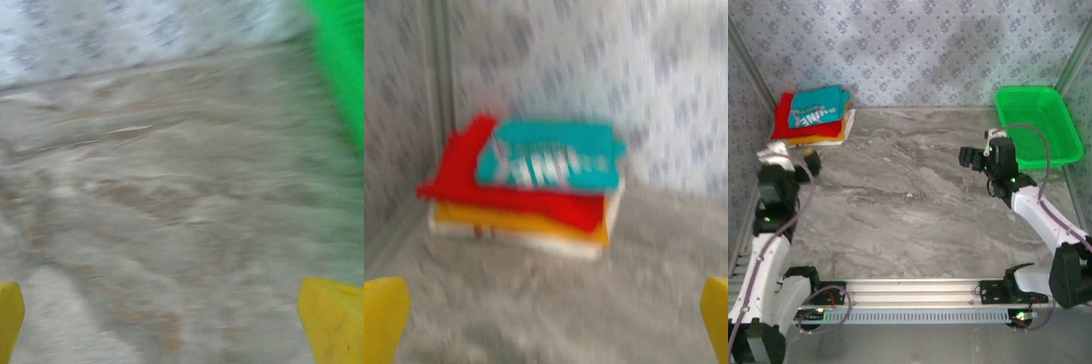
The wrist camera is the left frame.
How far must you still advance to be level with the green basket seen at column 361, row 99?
It's 15.7 cm.
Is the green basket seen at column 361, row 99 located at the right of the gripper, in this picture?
yes
